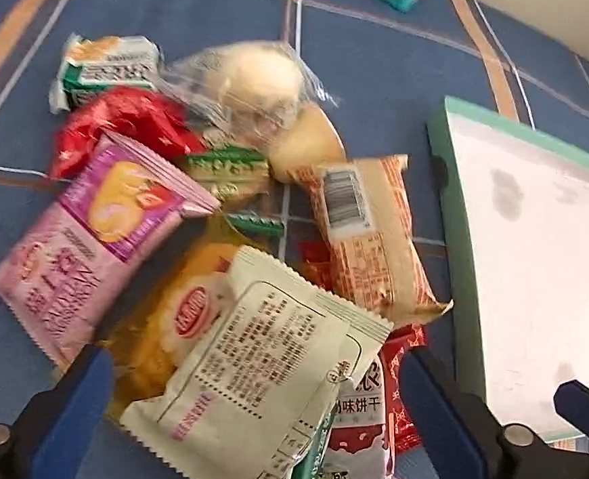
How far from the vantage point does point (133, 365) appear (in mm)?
148

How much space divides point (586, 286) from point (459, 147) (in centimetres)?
15.6

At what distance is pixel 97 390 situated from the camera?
0.293 feet

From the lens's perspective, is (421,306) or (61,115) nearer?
(421,306)

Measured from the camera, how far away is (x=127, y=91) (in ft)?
0.606

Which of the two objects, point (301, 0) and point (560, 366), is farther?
point (301, 0)

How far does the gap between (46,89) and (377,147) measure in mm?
227

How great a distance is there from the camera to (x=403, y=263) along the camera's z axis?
17.8 centimetres

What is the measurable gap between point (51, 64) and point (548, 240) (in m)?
0.390

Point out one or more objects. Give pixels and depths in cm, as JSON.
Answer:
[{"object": "orange-white packet", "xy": [370, 235], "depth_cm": 18.4}, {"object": "cream packet", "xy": [255, 398], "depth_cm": 12.9}, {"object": "pink packet", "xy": [99, 248], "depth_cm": 15.6}]

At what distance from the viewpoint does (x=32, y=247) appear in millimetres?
154

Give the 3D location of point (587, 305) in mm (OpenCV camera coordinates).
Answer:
(235, 51, 267)

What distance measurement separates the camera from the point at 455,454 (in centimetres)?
7.7

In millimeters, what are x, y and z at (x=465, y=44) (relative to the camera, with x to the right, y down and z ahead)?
(181, -199, 370)

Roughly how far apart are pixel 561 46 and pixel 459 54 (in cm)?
30.0

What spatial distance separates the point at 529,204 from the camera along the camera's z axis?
0.956ft

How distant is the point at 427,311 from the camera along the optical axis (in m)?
0.185

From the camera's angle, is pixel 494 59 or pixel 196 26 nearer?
pixel 196 26
